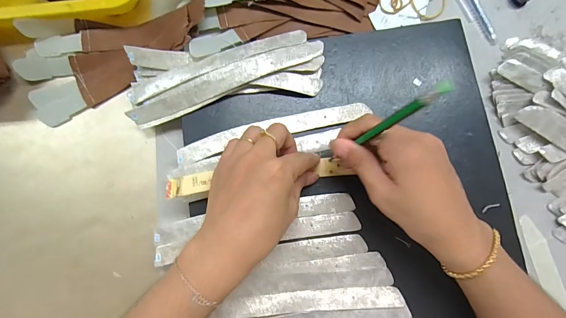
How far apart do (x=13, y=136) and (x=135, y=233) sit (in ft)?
0.579

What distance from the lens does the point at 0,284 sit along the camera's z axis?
33.1 cm

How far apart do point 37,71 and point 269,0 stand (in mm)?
267

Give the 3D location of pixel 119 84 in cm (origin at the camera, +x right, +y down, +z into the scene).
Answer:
(-18.3, -8.3, 35.9)

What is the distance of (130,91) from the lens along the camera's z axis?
346 mm

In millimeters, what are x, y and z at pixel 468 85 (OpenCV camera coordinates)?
(185, -74, 335)

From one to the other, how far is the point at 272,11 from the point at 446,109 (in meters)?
0.204

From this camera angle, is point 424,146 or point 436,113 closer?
point 424,146

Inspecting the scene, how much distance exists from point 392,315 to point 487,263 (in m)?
0.103

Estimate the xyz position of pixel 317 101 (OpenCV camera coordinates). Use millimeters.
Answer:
(35, -59, 334)

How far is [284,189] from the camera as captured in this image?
24.9 centimetres

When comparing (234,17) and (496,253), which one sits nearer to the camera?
(496,253)

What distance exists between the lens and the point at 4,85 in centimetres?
35.4

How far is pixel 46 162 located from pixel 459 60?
0.449 metres

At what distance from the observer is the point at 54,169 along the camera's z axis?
349 mm

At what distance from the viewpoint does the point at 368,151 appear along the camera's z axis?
267mm

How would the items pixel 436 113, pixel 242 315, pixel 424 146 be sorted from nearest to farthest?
pixel 424 146, pixel 242 315, pixel 436 113

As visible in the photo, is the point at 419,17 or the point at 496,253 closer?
the point at 496,253

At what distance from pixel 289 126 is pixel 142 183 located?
171 millimetres

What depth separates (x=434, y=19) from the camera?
364 mm

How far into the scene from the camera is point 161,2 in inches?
14.73

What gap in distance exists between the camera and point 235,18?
0.339 m

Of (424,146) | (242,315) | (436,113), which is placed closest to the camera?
(424,146)
